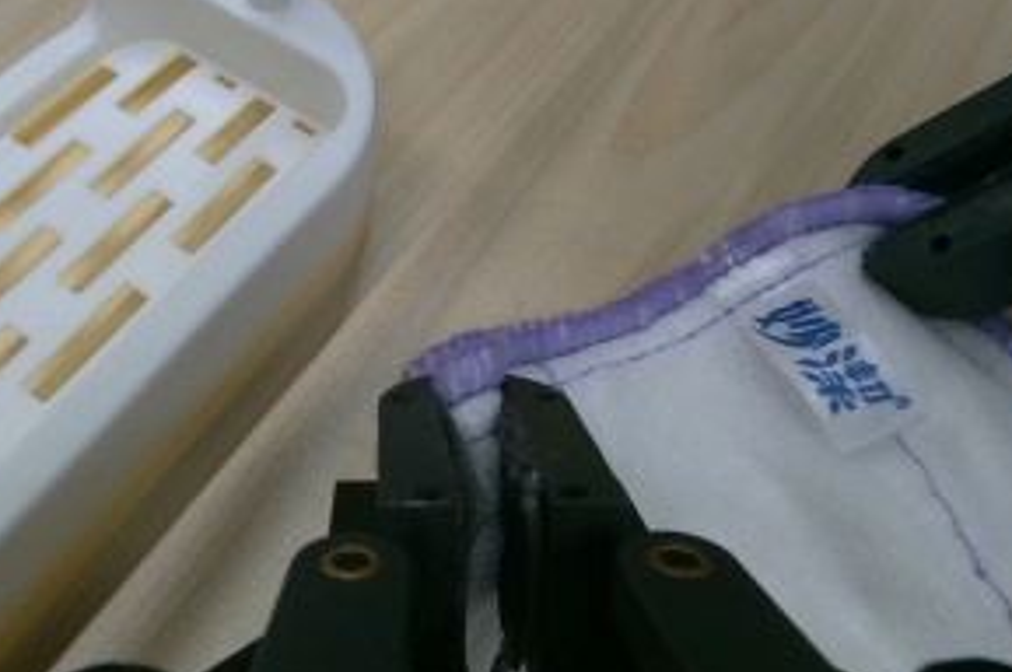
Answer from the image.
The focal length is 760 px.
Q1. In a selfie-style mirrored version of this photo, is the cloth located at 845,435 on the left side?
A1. yes

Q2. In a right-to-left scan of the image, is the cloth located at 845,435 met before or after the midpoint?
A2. before

